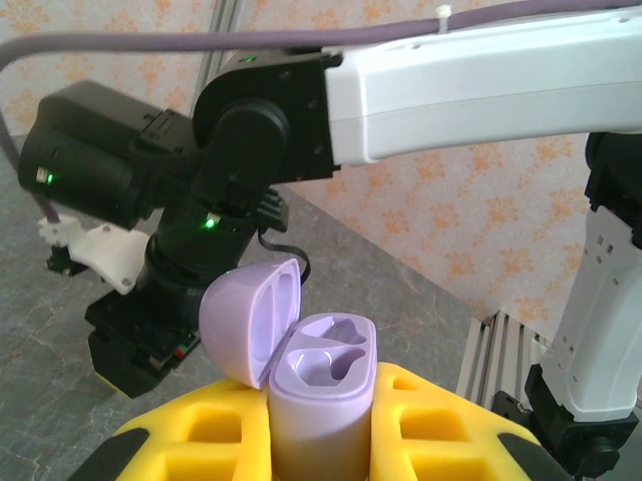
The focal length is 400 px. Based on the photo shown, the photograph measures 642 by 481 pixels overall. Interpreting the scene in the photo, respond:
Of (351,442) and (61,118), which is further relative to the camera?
(61,118)

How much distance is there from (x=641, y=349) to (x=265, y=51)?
0.340 metres

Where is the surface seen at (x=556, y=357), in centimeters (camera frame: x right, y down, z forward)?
(21.7, 10.5, 35.4)

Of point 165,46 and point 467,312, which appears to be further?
point 467,312

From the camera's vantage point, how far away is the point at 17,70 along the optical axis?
52.8cm

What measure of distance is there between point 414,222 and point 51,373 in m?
0.596

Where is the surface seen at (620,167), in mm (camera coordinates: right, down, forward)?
(194, -47, 249)

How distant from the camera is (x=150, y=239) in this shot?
0.839 ft

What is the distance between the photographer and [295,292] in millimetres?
105

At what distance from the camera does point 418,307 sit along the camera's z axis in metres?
0.625

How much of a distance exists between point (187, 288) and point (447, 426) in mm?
208

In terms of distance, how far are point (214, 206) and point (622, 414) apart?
1.258 ft

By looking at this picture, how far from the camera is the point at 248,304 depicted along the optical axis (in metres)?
0.072

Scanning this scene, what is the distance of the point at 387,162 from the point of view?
0.725 meters

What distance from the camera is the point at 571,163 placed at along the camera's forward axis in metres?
0.595

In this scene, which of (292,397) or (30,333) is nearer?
(292,397)

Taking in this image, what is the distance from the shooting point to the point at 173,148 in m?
0.205
